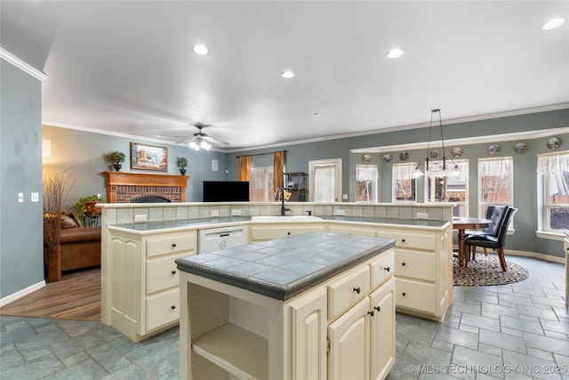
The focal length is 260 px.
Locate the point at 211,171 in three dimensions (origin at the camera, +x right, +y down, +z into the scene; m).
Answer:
(-2.19, -0.56, 7.87)

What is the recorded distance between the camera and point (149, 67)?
2779 millimetres

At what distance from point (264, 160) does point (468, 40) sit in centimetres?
566

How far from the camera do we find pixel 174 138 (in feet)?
21.0

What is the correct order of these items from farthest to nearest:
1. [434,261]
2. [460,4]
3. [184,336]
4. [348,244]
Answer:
[434,261] > [460,4] > [348,244] > [184,336]

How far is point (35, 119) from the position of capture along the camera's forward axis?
10.1 feet

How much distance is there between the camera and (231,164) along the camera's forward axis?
8164 millimetres

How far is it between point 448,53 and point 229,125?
3728 millimetres

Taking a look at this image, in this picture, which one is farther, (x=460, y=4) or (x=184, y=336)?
(x=460, y=4)

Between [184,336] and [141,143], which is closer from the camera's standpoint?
[184,336]

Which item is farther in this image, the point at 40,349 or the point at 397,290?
the point at 397,290

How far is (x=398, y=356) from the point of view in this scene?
191cm

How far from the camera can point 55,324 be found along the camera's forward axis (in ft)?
7.72

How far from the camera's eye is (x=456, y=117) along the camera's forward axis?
14.5ft

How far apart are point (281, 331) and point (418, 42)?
2.54m

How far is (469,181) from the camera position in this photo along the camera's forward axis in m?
5.68

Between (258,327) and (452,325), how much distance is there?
2116mm

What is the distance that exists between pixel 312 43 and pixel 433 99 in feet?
7.29

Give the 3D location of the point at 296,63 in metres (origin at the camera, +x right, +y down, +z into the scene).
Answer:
(0.12, -1.29, 2.70)

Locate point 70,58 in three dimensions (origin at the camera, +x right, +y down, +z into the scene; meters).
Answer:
(-2.11, -1.30, 2.61)

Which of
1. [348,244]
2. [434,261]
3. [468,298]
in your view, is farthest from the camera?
[468,298]

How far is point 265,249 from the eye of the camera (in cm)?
133

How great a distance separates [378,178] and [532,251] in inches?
128
